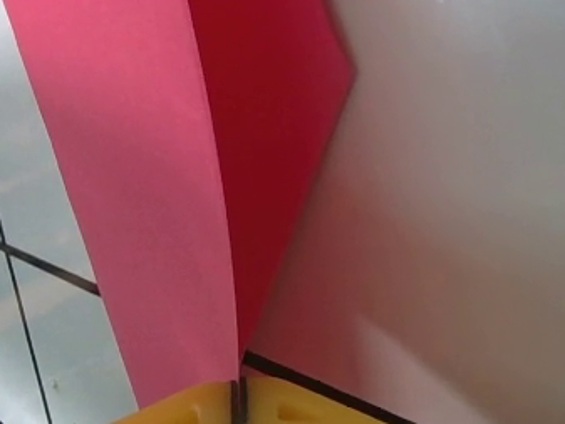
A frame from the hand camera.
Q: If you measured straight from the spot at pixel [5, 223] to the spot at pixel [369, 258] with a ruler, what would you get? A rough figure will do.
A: 6 inches
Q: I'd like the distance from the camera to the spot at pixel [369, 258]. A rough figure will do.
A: 4 inches
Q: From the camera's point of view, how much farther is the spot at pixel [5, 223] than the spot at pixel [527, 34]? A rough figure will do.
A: 5 inches
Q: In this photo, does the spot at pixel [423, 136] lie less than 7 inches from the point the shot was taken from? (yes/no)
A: Yes
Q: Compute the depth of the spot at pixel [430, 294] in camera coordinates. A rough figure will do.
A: 4 inches
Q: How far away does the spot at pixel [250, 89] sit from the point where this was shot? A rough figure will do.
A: 4 inches
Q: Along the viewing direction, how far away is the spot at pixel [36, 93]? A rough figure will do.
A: 6 inches
